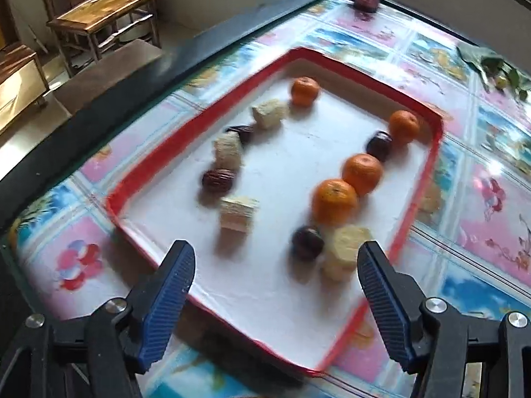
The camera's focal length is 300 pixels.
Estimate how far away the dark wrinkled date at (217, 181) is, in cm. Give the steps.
True span ≈ 2.8 cm
Edge pixels: (201, 181), (233, 181)
Span in the image = 233 − 201 = 32 px
Depth = focal length × true span ÷ span in the image = 300 × 2.8 ÷ 32 = 26.2 cm
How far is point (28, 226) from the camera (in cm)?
20.3
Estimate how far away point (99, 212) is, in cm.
23.4
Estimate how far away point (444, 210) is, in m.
0.269
